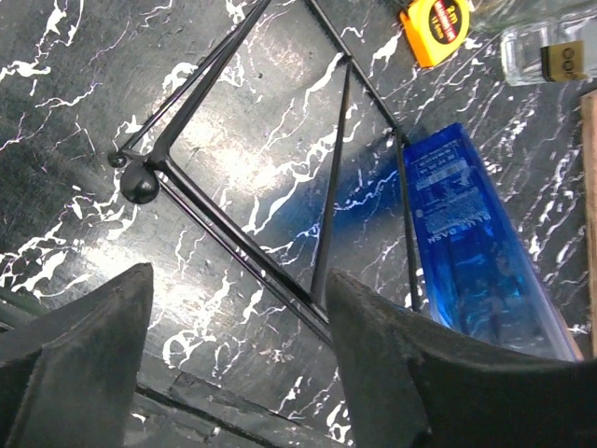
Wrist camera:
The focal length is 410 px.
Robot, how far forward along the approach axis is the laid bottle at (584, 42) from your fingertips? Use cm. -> 25.8
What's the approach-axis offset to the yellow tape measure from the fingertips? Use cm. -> 28.5
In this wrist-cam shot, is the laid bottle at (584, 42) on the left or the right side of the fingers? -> right
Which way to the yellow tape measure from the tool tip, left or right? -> right
